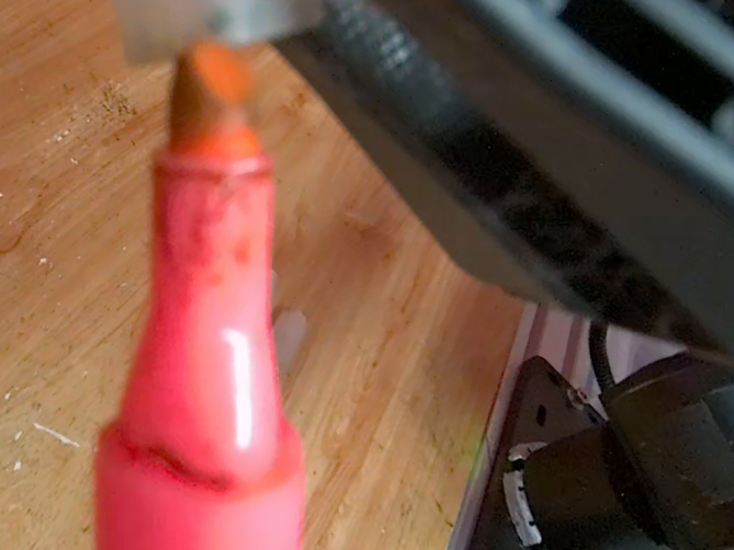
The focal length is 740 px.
What's the camera's distance to the point at (332, 435)?
1. 82 cm 2. 175 cm 3. 38 cm
3
Let me know whether the point at (617, 414) is farther from the camera than 70 cm.
1. No 2. Yes
1
Looking at this photo, is the point at (464, 447) farther from the camera than the point at (17, 516)?
1. Yes 2. No
1
Compute the depth of the point at (632, 513) in camera coordinates.
1. 27 cm 2. 40 cm
2
Which is nearer to us in this shot, the point at (10, 319) or the point at (405, 363)?
1. the point at (405, 363) 2. the point at (10, 319)
2
What is the direct line distance between the point at (10, 319) and the point at (464, 447)?
1. 17 cm 2. 26 cm
2
